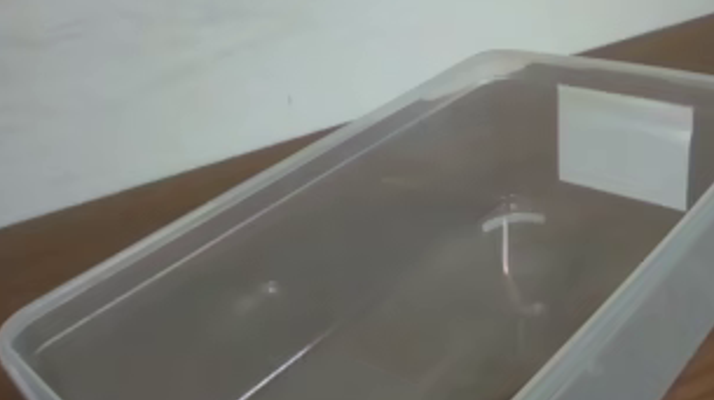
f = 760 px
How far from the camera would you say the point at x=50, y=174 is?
Roughly 60.3 cm
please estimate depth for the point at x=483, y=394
Roughly 35.1 cm
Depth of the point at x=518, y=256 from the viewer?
Roughly 44.0 cm
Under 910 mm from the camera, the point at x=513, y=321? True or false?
True
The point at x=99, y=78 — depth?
Roughly 58.6 cm
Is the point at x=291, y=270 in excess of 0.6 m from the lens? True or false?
False
